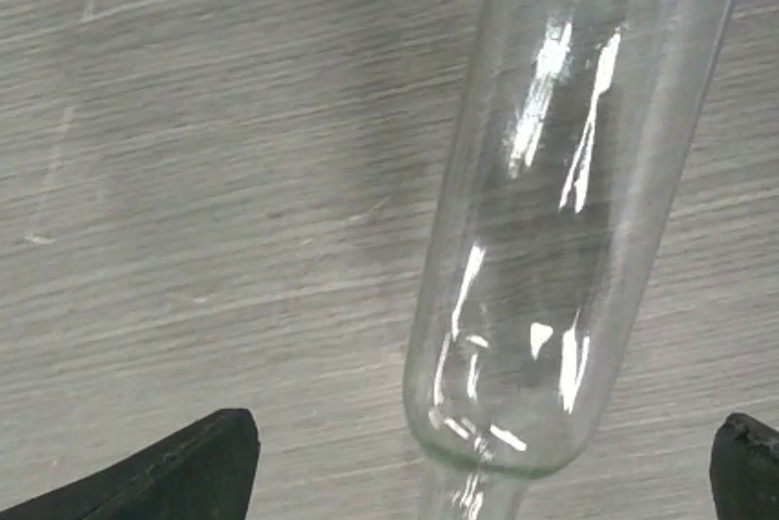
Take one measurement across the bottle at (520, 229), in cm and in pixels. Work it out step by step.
Physical span ~ 6.7 cm
Edges: (439, 205), (650, 268)
Span in the image = sqrt((650 - 439)**2 + (268 - 205)**2) = 220 px
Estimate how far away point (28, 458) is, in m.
0.267
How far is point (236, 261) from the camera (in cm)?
24.2
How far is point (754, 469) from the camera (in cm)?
12.3
